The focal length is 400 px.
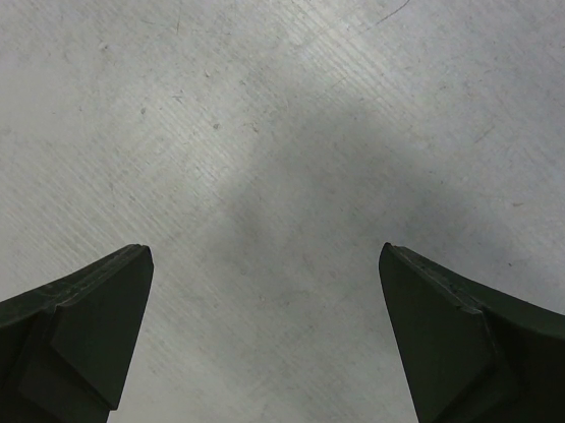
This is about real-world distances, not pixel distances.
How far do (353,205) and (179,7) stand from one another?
128 millimetres

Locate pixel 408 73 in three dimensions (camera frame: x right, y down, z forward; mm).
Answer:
(56, -62, 179)

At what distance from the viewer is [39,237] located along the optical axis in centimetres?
22.9

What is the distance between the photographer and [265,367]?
0.23 meters

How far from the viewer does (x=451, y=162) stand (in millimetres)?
185

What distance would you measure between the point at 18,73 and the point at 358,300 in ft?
0.71

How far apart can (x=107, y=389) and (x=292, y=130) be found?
0.435ft

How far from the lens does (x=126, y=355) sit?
12.4cm

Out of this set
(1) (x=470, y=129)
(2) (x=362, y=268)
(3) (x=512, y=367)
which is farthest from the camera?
(2) (x=362, y=268)

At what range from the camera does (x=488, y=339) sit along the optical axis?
0.264 feet

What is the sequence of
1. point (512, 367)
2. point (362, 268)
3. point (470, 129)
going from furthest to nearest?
point (362, 268) → point (470, 129) → point (512, 367)

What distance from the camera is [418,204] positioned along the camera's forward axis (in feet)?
0.63

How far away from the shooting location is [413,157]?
0.19 metres

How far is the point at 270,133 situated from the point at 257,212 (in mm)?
40

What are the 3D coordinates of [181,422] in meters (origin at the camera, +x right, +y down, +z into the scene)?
(-0.061, 0.128, 0.244)

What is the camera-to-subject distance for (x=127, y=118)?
0.20 metres

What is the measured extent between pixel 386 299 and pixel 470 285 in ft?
0.16

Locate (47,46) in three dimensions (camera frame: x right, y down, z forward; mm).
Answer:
(-124, -87, 201)

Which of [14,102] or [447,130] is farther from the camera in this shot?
[14,102]

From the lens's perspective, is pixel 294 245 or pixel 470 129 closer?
pixel 470 129

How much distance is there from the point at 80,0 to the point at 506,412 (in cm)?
23.4

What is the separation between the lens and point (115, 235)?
221 millimetres

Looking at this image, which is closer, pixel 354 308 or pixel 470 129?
pixel 470 129
